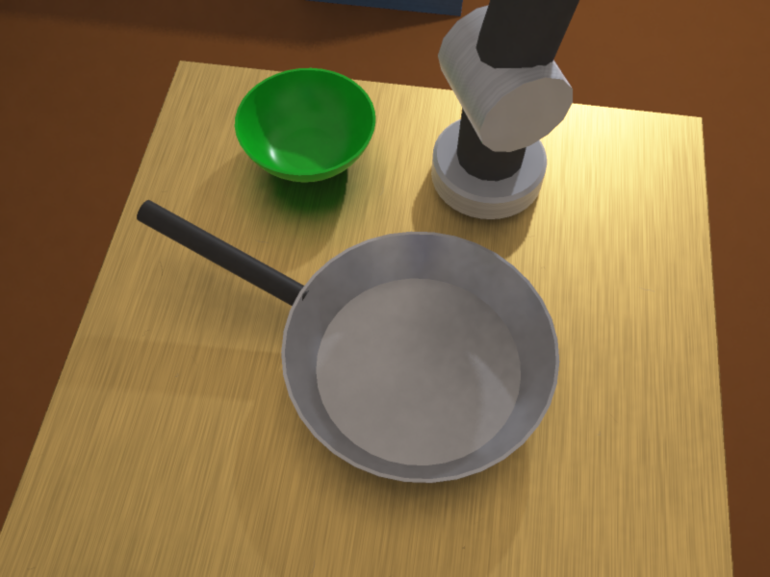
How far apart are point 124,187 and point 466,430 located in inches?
58.53

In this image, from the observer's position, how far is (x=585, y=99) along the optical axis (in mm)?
2101

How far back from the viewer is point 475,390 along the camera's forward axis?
2.356ft

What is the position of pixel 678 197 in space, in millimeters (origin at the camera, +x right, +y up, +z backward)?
(303, 94, -831)

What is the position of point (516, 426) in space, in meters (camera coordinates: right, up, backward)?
(0.112, -0.117, -0.682)

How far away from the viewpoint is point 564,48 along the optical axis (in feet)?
7.201

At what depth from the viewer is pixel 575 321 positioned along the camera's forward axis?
758 millimetres

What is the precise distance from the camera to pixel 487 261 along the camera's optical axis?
74.7cm

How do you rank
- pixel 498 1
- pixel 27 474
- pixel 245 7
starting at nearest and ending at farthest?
pixel 498 1 → pixel 27 474 → pixel 245 7

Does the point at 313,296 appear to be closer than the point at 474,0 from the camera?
Yes

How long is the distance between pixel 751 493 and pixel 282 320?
121.9cm

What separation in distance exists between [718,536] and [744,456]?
42.10 inches

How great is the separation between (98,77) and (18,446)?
3.349ft

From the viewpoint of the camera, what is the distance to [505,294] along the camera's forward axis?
29.37 inches

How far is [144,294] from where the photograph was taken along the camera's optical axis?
77.2 centimetres

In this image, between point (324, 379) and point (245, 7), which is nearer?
point (324, 379)

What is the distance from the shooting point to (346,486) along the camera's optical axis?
0.679m

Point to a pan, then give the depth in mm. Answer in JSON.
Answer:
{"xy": [405, 349], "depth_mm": 739}
